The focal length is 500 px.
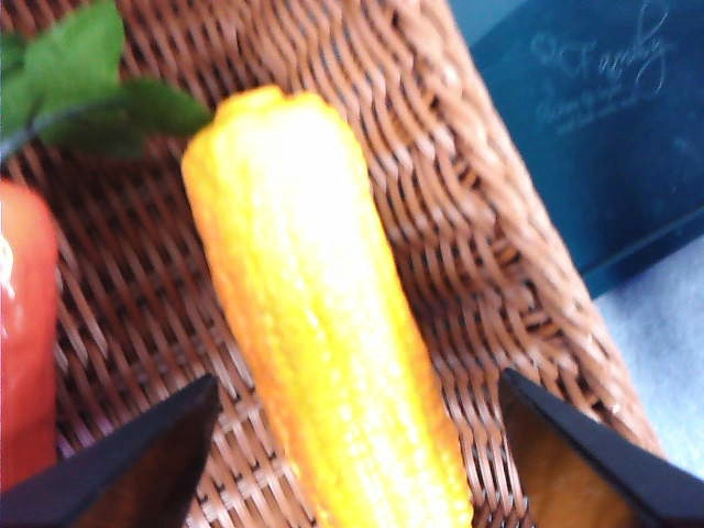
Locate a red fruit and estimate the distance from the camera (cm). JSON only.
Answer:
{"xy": [23, 329], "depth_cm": 10.7}

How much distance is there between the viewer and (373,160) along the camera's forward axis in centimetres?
14.4

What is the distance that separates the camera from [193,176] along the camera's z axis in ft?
0.393

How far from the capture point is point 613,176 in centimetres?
21.8

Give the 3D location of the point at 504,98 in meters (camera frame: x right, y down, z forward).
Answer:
(0.058, -0.068, 0.203)

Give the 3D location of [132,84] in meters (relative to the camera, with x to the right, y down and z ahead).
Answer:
(-0.056, -0.045, 0.124)

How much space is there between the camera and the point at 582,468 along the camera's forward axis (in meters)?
0.084

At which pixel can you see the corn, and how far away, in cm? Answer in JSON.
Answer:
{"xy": [325, 329], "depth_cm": 11.5}

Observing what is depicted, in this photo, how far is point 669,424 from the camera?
0.698 ft

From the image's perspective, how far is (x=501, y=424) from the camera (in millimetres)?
147

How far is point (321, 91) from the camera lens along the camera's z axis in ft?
0.483

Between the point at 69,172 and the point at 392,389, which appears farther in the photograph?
the point at 69,172

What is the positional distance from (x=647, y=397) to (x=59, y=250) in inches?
8.83

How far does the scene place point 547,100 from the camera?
0.212 meters

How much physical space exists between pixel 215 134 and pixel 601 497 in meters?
0.103

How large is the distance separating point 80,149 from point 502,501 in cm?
15.7

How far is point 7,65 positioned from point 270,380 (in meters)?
0.095

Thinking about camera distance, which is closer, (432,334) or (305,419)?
(305,419)

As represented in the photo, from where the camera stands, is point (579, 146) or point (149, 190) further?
point (579, 146)
